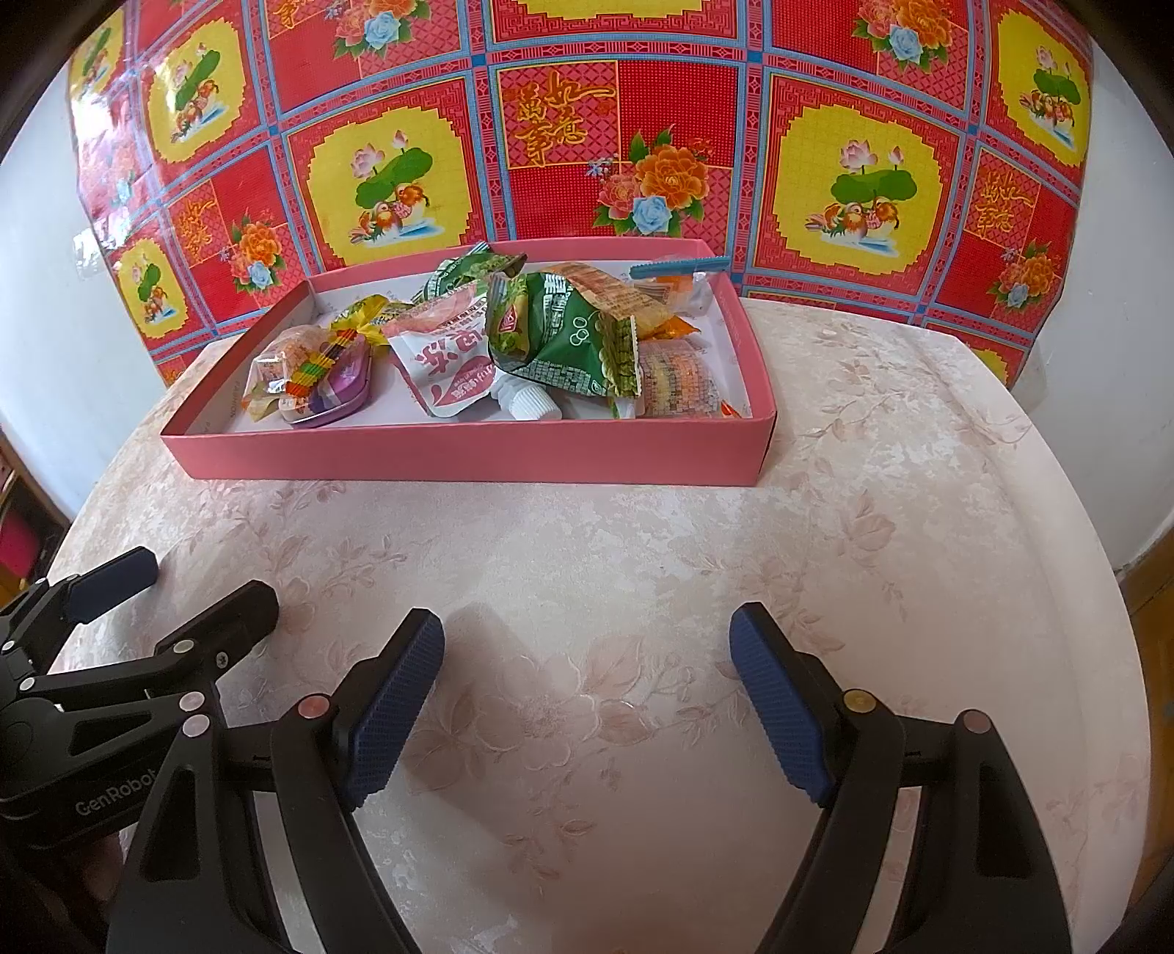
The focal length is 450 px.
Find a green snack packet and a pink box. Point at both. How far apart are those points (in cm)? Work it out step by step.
Green snack packet: at (572, 346), depth ≈ 14.7 cm
Pink box: at (666, 448), depth ≈ 13.9 cm
Offset in the image plane ≈ 4.7 cm
Depth offset = 14.7 - 13.9 = 0.8 cm
Distance = sqrt(offset in the image plane^2 + depth offset^2) = sqrt(4.7^2 + 0.8^2) = 4.8 cm
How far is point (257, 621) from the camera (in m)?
0.111
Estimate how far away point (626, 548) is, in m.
0.140
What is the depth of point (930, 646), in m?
0.106
